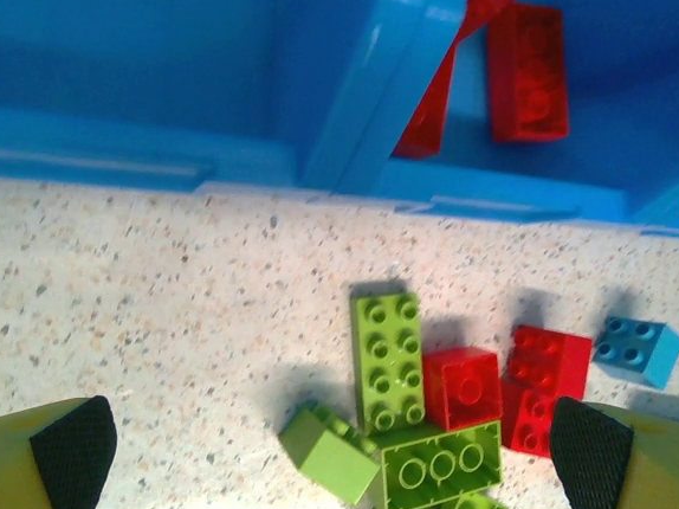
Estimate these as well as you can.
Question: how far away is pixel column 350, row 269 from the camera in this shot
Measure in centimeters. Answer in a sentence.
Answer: Measured from the camera, pixel column 350, row 269 is 21.8 cm away.

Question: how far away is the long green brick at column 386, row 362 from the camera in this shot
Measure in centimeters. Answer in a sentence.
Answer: Measured from the camera, the long green brick at column 386, row 362 is 21.4 cm away.

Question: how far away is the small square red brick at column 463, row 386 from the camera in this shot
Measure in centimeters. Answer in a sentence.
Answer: Measured from the camera, the small square red brick at column 463, row 386 is 21.6 cm away.

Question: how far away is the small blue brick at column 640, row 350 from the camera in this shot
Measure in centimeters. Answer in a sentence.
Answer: Measured from the camera, the small blue brick at column 640, row 350 is 25.4 cm away.

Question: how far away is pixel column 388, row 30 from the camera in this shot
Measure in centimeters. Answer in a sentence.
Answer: Measured from the camera, pixel column 388, row 30 is 10.6 cm away.

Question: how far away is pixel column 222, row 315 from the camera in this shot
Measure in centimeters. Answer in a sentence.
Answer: Measured from the camera, pixel column 222, row 315 is 19.6 cm away.

